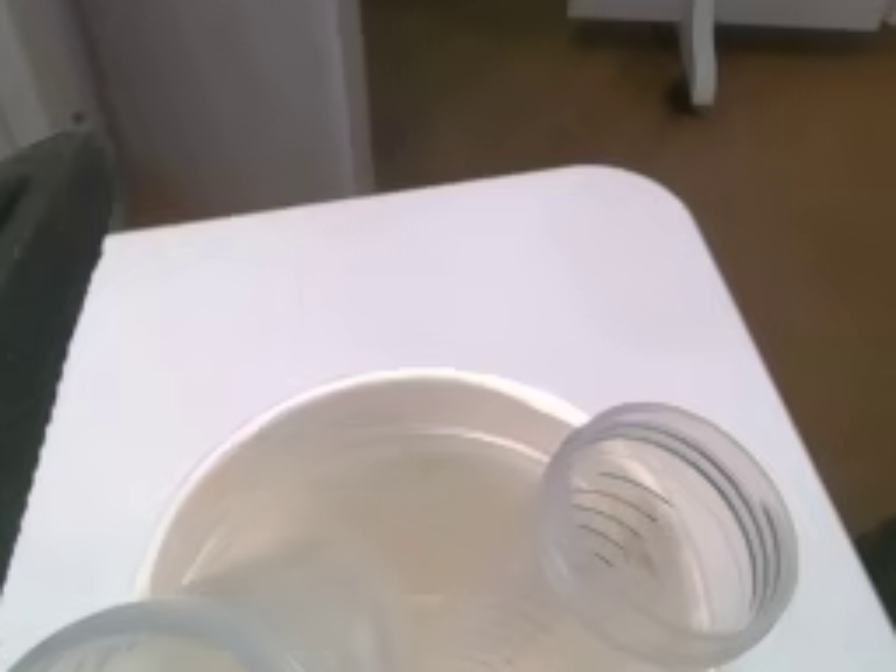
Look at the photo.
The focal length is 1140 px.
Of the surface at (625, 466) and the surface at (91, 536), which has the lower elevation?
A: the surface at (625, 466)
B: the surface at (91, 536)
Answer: B
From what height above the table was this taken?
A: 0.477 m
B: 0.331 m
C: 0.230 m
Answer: C
